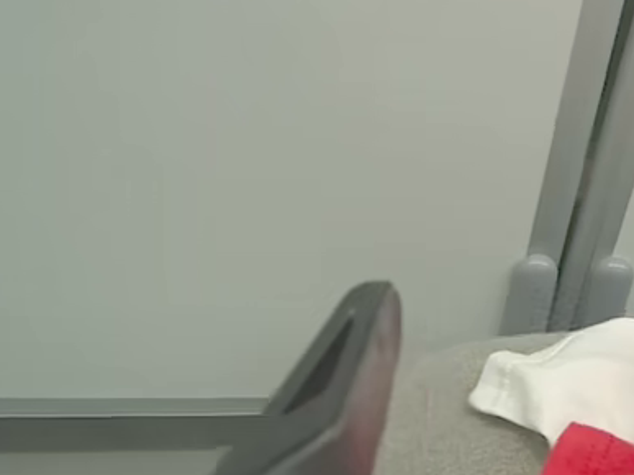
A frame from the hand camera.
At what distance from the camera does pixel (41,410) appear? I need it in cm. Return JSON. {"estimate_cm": 73.0}
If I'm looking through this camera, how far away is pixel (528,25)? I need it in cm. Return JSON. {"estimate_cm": 55.8}
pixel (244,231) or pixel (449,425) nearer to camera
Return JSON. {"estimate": "pixel (449,425)"}
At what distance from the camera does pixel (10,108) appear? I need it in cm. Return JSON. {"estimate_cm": 59.4}
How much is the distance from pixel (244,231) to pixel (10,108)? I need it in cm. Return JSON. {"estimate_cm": 17.3}
